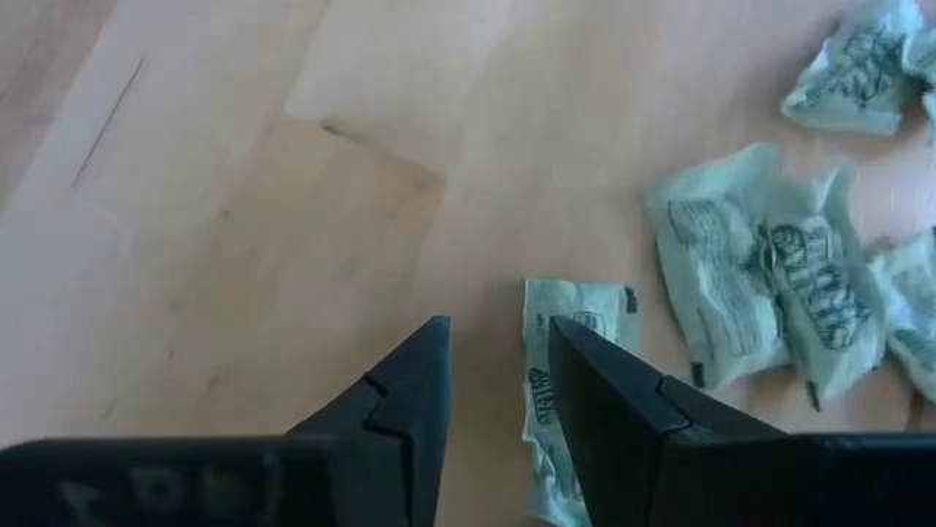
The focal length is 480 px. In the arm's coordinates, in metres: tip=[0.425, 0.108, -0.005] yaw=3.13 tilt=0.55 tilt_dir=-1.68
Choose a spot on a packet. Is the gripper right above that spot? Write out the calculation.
Packet: at (538, 352)
Going straight down, the gripper lands at: (507, 343)
Gap right in the picture ≈ 0.007 m
Gap up in the picture ≈ -0.002 m
Picture right, in the arm's axes = (cos(yaw), sin(yaw)) = (cos(3.13), sin(3.13)) = (-1.000, 0.012)
Picture up, in the arm's axes = (-sin(yaw), cos(yaw)) = (-0.012, -1.000)
Move = gap right · picture right + gap up · picture up = 0.007 · (-1.000, 0.012) + (-0.002) · (-0.012, -1.000) = (-0.007, 0.002) m
Target = tip + move = (0.425, 0.108) + (-0.007, 0.002) = (0.418, 0.110) m
Length of the move = √((-0.007)² + 0.002²) = 0.007 m
Lined up (within 0.02 m)? 0.007 < 0.02, so yes
